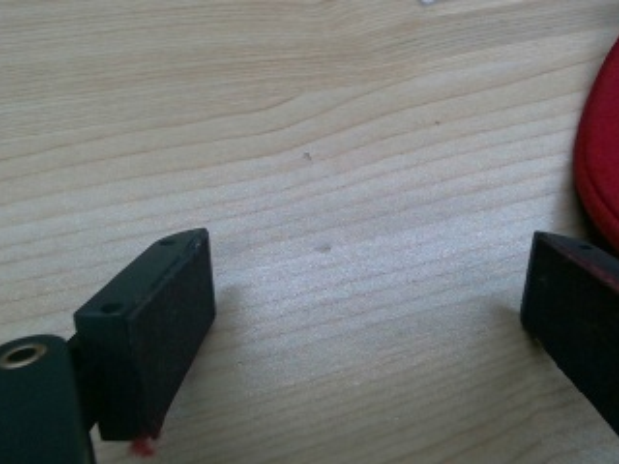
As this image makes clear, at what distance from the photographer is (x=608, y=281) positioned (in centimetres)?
8.1

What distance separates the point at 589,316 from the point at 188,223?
0.132 m

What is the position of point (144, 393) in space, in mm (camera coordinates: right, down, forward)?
(-29, 28, 75)

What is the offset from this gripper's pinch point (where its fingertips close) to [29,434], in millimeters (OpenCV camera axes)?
(-49, 17, -61)

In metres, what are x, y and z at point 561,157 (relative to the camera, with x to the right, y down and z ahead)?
(0.118, -0.035, 0.190)

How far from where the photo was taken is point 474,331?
15.4 centimetres

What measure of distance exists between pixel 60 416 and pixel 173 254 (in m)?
0.043

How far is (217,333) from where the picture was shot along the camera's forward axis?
0.483 ft

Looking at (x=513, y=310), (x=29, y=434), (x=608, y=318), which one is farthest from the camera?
(x=513, y=310)

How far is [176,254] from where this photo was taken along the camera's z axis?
92 millimetres

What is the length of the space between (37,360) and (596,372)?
4.07 inches

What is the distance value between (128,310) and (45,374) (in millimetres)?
14

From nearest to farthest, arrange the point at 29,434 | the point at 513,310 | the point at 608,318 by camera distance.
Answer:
the point at 29,434 < the point at 608,318 < the point at 513,310

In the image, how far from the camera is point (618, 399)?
0.256 ft

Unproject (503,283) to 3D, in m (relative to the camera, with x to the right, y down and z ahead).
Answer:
(0.077, 0.020, 0.163)

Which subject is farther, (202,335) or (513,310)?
(513,310)

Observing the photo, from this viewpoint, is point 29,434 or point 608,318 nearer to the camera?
point 29,434

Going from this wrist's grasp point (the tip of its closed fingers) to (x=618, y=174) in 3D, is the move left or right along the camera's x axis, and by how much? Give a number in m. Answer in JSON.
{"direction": "right", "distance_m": 0.116}

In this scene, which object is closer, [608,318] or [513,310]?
[608,318]

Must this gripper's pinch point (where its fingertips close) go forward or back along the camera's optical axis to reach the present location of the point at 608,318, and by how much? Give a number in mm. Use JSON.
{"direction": "back", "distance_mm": 33}

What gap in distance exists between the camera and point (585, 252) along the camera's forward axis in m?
0.096

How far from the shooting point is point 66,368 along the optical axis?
63mm

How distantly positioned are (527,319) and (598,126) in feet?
0.381

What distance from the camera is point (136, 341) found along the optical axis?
0.236 feet

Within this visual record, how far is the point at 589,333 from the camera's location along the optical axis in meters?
0.087

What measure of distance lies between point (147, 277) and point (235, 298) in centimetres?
7.1

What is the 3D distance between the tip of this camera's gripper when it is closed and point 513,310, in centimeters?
8.1
